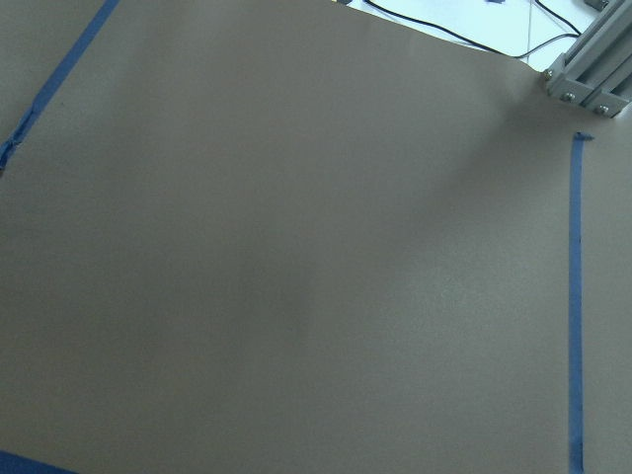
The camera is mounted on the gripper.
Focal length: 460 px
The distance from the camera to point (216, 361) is 26.4 centimeters.
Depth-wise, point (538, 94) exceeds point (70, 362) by 15.6 centimeters.
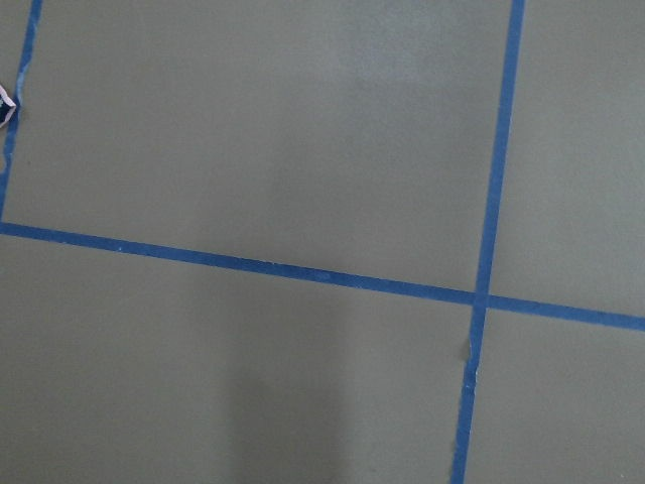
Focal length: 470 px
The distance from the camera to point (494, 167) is 36.1 centimeters.
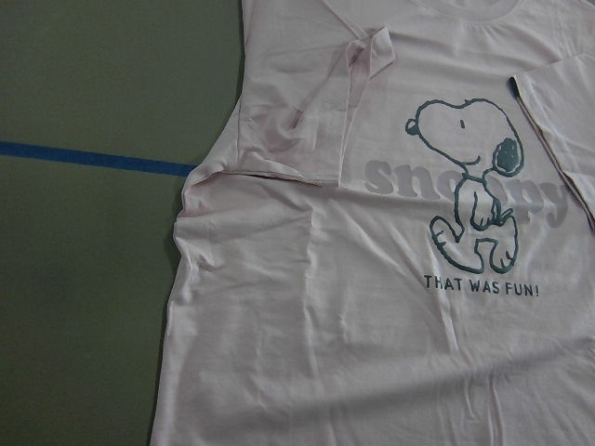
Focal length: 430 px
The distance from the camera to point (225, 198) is 32.8 centimeters.
